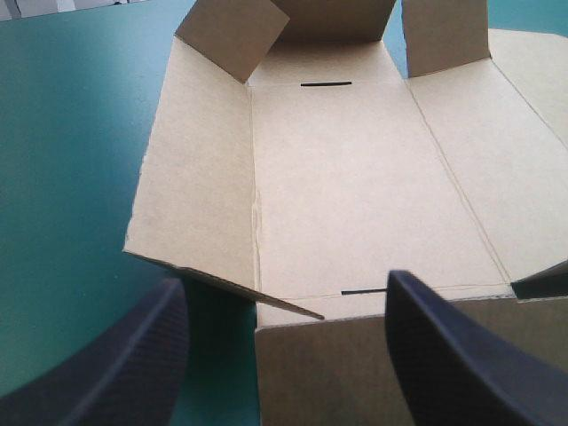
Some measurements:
Q: Which is the closer of the two, the surface at x=440, y=49 or the surface at x=88, y=138?
A: surface at x=88, y=138
Q: Is it more than 40 centimetres from the camera to the surface at x=134, y=240? (yes/no)
A: no
Q: I need the depth offset of the surface at x=447, y=72 relative to the surface at x=327, y=178, please. I need it in cm. A rough figure will do. Leave out the unit.
A: 13
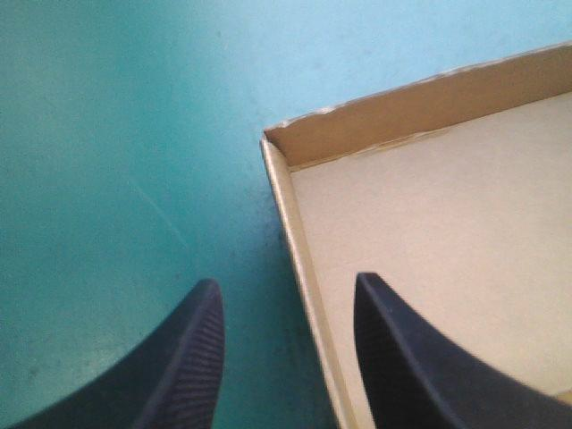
Q: Is it more than 10 centimetres from the camera to the surface at x=506, y=40? (yes/no)
A: yes
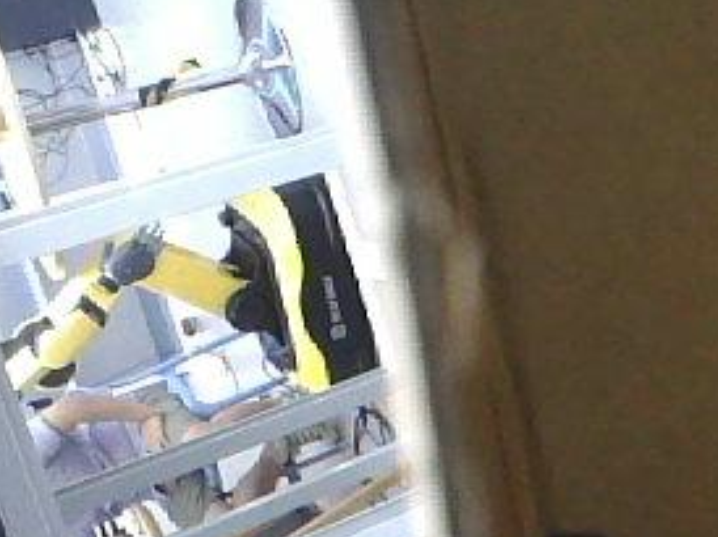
Q: Is it more than 600 centimetres from the camera to the surface at x=90, y=153? (yes/no)
A: no
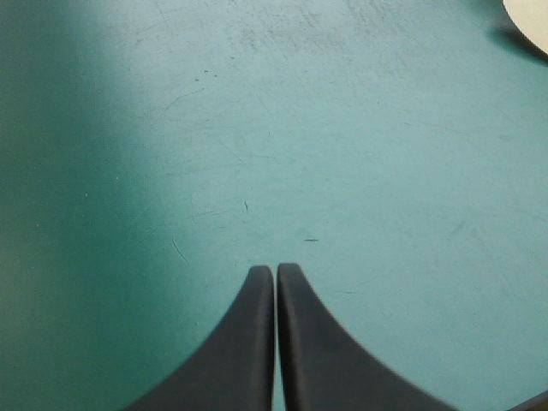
Q: Is it more than 36 centimetres from the camera to the surface at x=484, y=264? (yes/no)
A: no
